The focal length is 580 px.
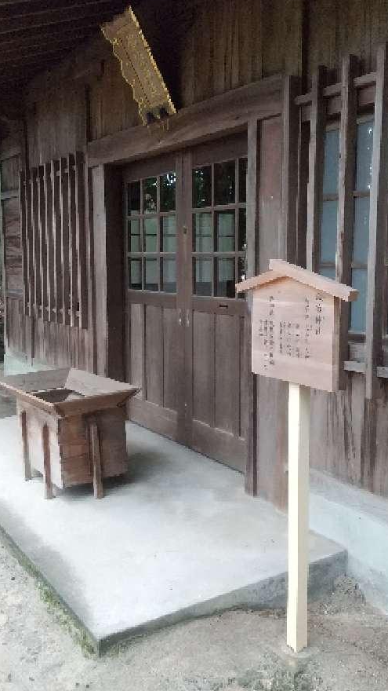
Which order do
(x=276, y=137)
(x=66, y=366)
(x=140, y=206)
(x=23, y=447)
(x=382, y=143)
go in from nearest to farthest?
(x=382, y=143), (x=276, y=137), (x=23, y=447), (x=140, y=206), (x=66, y=366)

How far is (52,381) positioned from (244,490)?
5.23 ft

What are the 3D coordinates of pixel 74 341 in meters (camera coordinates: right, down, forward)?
(-1.16, -0.04, 5.61)

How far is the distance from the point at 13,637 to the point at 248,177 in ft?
8.38

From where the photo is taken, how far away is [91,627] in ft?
7.44

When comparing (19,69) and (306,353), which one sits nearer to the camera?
(306,353)

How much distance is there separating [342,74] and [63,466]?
250 cm

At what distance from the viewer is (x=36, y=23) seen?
4.06 metres

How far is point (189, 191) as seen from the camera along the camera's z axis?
412 centimetres

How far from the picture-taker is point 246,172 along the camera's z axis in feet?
11.6

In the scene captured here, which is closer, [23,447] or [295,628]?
[295,628]

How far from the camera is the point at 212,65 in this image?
3537mm

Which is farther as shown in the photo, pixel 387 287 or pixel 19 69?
pixel 19 69

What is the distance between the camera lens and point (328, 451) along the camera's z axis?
2.96 meters

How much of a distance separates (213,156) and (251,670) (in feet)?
9.76

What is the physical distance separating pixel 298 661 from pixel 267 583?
0.40m

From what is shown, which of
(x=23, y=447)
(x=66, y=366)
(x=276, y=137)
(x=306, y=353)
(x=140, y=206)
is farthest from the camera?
(x=66, y=366)

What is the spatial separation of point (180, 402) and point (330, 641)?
229 cm

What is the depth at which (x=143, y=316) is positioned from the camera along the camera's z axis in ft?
15.8

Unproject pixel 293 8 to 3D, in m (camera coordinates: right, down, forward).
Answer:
(0.51, -1.73, 2.96)

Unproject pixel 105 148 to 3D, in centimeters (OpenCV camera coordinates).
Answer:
(-72, -161, 469)

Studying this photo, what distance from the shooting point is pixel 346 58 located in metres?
2.59

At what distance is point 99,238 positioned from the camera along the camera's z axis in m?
4.95
